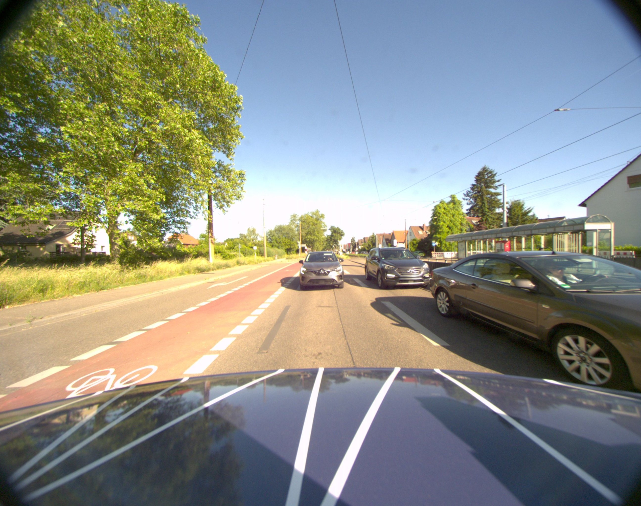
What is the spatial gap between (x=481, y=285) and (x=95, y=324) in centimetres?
899

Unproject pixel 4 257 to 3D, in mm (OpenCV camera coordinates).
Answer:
(-36960, 221, 26237)

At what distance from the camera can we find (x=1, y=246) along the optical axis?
93.2 ft

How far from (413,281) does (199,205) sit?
598 inches

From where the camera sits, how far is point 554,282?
3.70 meters

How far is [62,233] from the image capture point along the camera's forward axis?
30728 millimetres

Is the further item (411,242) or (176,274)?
(411,242)

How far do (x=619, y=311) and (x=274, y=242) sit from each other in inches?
2568

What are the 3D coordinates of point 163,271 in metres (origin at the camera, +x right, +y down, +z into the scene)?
(-9.65, 0.99, 13.72)

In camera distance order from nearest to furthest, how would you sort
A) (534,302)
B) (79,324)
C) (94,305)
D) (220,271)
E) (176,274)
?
(534,302) → (79,324) → (94,305) → (176,274) → (220,271)

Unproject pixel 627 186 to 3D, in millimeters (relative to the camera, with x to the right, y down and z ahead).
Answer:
(31773, -7210, 23384)

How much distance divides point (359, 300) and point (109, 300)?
899 centimetres

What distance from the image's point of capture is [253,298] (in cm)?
844

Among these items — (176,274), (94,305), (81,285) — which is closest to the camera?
(94,305)

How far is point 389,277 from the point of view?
831cm

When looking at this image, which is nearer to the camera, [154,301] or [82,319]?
[82,319]

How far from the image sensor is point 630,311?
2.47 m

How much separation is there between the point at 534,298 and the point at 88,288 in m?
13.5

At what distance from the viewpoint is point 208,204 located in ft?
70.5

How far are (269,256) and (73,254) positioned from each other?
25.3 metres

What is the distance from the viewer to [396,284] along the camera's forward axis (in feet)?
26.9

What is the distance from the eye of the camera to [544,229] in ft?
43.3

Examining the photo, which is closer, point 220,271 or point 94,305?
point 94,305
